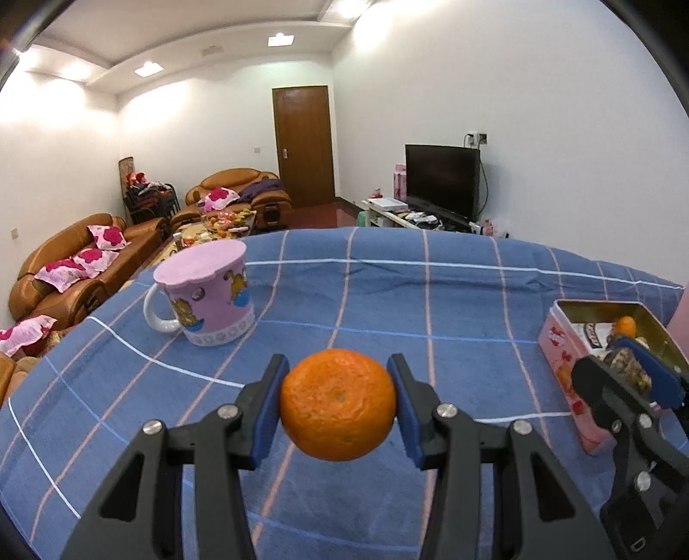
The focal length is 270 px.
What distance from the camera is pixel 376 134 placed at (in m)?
2.560

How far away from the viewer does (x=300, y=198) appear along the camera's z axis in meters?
4.168

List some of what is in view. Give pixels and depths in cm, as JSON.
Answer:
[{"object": "blue checked cloth", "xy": [431, 302], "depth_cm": 27.1}]

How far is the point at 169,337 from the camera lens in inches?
10.12

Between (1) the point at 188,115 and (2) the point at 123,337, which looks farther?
(1) the point at 188,115

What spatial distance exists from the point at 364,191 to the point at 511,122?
7.951 feet

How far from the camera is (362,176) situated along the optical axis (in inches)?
126.89

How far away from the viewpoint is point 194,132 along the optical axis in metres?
3.059

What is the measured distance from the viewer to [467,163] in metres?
1.272

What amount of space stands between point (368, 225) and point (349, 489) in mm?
2418

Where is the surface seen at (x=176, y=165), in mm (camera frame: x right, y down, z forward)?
(-2510, -2021, 3194)

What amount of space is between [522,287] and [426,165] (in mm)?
1724

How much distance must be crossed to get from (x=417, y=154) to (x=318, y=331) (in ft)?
6.240

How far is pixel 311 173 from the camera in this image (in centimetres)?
402.6

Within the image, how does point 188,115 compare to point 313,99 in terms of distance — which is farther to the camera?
point 313,99

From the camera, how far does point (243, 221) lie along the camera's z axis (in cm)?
196.3

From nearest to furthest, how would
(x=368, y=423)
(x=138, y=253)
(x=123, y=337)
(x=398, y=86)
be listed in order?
(x=368, y=423) → (x=123, y=337) → (x=398, y=86) → (x=138, y=253)

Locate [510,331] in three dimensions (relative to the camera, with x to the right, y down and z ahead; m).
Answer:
(0.182, 0.039, 0.231)
